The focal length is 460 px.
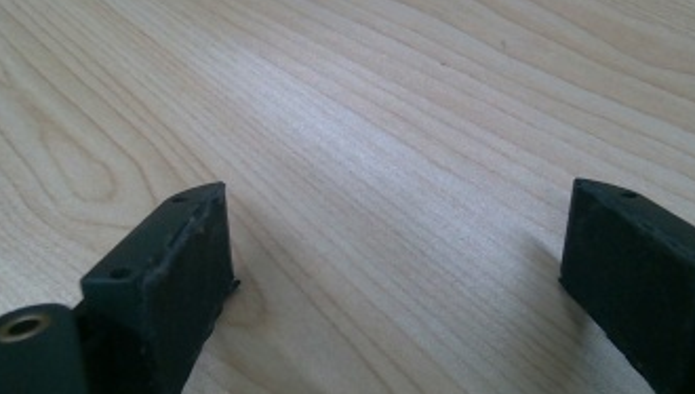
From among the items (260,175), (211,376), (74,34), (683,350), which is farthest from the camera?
(74,34)

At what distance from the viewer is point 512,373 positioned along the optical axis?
96 millimetres

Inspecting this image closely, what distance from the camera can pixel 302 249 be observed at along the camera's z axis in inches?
4.29

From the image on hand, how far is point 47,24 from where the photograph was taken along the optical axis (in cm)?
14.3

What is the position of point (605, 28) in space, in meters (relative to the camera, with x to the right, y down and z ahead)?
(0.081, -0.053, 0.138)

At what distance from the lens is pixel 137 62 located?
135mm

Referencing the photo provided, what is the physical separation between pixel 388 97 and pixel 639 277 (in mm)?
78

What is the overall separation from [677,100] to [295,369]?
126 mm

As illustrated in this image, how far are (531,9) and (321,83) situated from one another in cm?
7.3

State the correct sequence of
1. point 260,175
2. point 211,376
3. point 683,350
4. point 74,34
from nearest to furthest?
point 683,350 < point 211,376 < point 260,175 < point 74,34

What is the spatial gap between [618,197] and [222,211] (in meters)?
0.07

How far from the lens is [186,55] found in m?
0.14

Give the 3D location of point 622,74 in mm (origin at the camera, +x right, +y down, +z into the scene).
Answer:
(81, -36, 130)

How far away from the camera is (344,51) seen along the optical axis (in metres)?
0.14

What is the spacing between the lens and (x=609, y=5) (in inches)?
5.60

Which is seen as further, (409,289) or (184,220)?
(409,289)

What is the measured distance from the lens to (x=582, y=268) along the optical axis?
3.26 inches

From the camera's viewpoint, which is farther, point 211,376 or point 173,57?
point 173,57

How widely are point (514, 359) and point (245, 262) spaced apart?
0.207 ft

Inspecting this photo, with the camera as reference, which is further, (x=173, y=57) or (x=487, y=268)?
(x=173, y=57)

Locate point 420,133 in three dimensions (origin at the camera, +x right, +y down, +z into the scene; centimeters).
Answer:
(2.0, -1.7, 12.2)

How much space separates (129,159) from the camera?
0.12 metres

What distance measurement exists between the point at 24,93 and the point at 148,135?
42 mm
